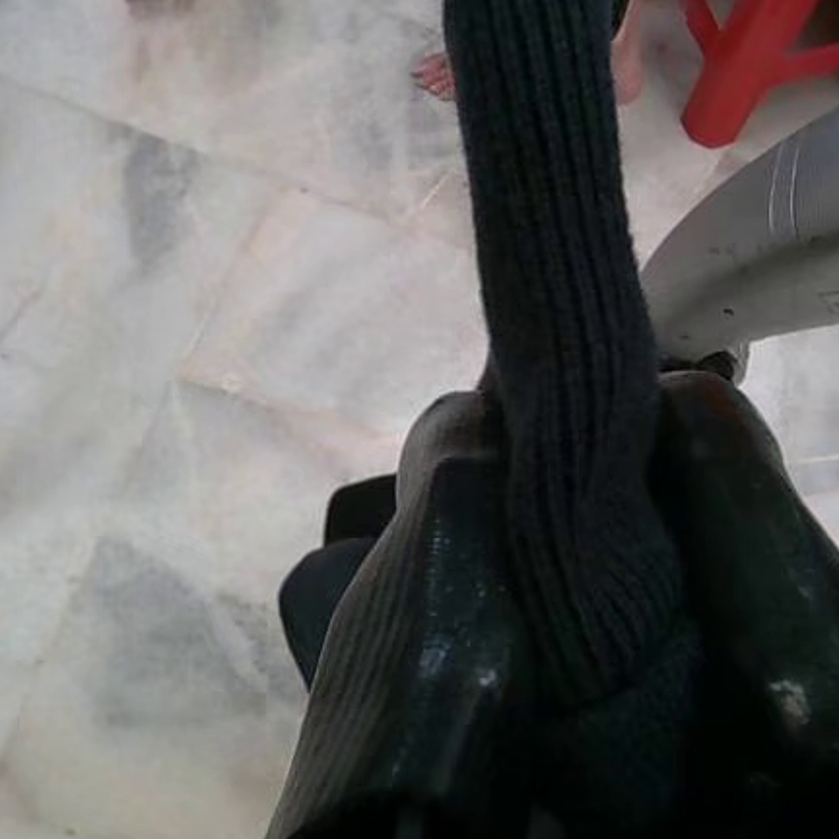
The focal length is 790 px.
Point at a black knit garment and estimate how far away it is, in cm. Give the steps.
Position in the image: (591, 556)
Edge pixels: (489, 321), (643, 303)
Apparent size = √((643 - 489)² + (321 - 303)²) = 155 px
True size ≈ 1.3 cm
Distance from the camera = focal length · true size / apparent size = 790 · 1.3 / 155 = 6.6 cm
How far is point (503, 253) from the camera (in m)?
0.063
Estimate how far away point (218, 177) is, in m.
0.927
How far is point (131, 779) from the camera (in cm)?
69.5
